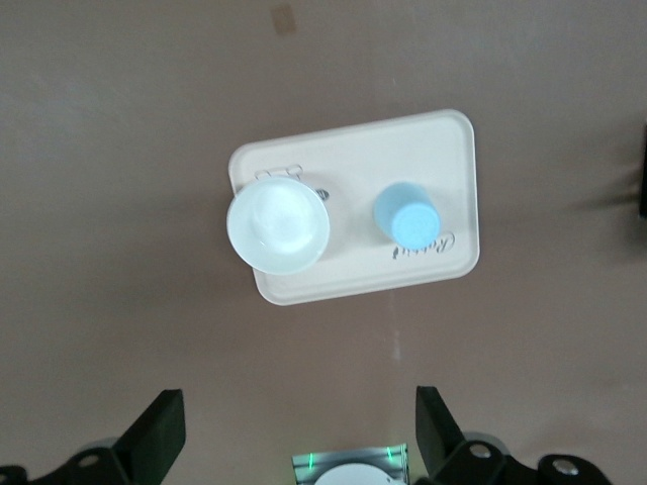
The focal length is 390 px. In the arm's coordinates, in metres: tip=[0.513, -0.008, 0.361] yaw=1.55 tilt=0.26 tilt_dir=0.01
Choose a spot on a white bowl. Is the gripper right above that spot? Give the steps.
White bowl: pixel (277, 217)
Spot straight below the gripper: (315, 207)
Offset right in the image ≈ -0.049 m
Offset up in the image ≈ -0.018 m
Image right, in the arm's axes = (cos(yaw), sin(yaw)) = (cos(1.55), sin(1.55)) = (0.021, 1.000)
Image up, in the arm's axes = (-sin(yaw), cos(yaw)) = (-1.000, 0.021)
Move = offset right × image right + offset up × image up = -0.049 × (0.021, 1.000) + (-0.018) × (-1.000, 0.021) = (0.017, -0.049) m
New position = tip + move = (0.513, -0.008) + (0.017, -0.049) = (0.530, -0.057) m
Distance to move = √(0.017² + (-0.049)²) = 0.052 m
Lined up (within 0.02 m)? 0.052 ≥ 0.02, so no
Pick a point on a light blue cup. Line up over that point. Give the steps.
Light blue cup: pixel (405, 214)
Spot straight below the gripper: (315, 207)
Offset right in the image ≈ 0.099 m
Offset up in the image ≈ 0.002 m
Image right, in the arm's axes = (cos(yaw), sin(yaw)) = (cos(1.55), sin(1.55)) = (0.021, 1.000)
Image up, in the arm's axes = (-sin(yaw), cos(yaw)) = (-1.000, 0.021)
Move = offset right × image right + offset up × image up = 0.099 × (0.021, 1.000) + 0.002 × (-1.000, 0.021) = (0.000, 0.099) m
New position = tip + move = (0.513, -0.008) + (0.000, 0.099) = (0.513, 0.091) m
Distance to move = √(0.000² + 0.099²) = 0.099 m
Lined up already (within 0.02 m)? 0.099 ≥ 0.02, so no
